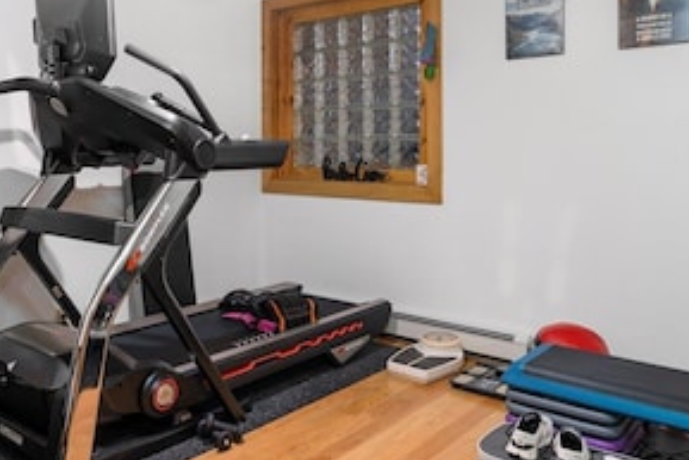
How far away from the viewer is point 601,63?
329cm

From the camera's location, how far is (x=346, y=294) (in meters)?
4.26

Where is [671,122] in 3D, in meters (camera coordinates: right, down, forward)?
(1.41, -0.48, 3.15)

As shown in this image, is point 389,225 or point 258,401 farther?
point 389,225

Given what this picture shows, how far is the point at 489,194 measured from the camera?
12.1ft

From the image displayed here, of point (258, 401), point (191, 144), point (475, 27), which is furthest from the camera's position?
point (475, 27)

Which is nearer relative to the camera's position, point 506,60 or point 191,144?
point 191,144

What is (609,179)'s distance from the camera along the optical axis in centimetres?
333

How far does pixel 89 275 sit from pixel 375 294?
5.39 ft

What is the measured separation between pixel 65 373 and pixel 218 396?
2.20 feet

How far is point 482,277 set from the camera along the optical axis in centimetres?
375

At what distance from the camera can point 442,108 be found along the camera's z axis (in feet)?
12.5

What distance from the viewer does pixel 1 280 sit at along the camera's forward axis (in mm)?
3011

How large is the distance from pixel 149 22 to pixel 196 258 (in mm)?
1406

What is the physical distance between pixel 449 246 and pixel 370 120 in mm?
902

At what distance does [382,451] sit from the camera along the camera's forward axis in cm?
262

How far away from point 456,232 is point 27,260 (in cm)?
218

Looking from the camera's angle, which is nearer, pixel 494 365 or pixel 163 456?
pixel 163 456

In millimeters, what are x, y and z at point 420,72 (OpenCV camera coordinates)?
(417, -894, 3883)

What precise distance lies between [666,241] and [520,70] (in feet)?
3.42

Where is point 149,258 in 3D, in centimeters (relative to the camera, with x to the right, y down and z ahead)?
(-66, 9, 228)

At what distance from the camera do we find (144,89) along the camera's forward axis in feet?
12.1

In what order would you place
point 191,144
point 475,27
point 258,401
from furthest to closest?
point 475,27 → point 258,401 → point 191,144
